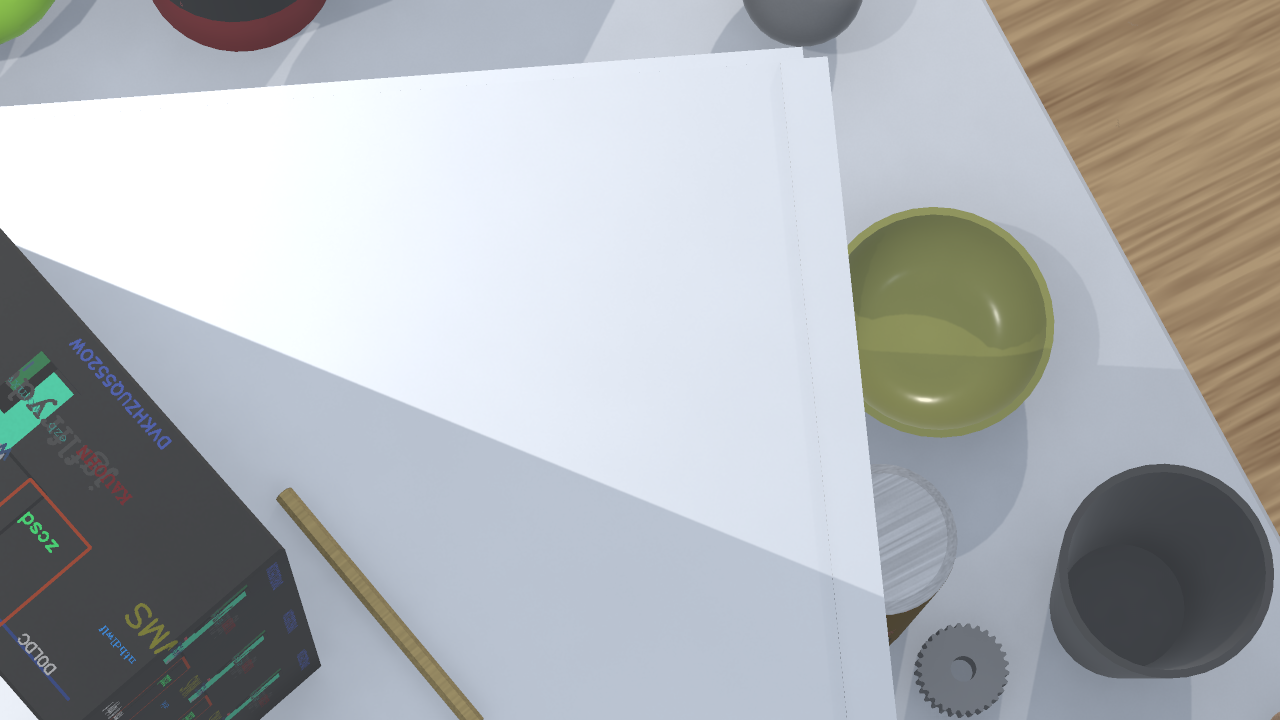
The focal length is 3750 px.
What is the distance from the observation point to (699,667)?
101.2 centimetres

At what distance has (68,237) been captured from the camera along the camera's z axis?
102.8 centimetres

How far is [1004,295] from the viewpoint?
1443 mm

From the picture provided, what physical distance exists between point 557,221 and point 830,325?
81 millimetres

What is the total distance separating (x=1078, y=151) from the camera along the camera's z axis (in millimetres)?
2412

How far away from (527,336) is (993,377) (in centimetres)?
44.3

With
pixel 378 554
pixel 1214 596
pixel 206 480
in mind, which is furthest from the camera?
pixel 1214 596

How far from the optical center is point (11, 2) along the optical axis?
1401mm

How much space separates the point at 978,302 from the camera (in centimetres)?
144.7

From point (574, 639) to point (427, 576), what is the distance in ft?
0.142

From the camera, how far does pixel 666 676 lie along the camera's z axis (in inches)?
39.79

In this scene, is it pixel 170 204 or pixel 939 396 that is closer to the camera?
pixel 170 204

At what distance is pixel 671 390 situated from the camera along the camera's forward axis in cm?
102.7

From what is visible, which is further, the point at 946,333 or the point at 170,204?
the point at 946,333

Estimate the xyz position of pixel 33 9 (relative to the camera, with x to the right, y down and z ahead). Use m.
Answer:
(-0.229, -0.132, 1.413)

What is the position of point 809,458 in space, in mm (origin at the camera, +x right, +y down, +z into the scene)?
(46, 27, 1025)

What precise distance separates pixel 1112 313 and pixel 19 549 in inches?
28.56

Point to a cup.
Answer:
[1160, 575]
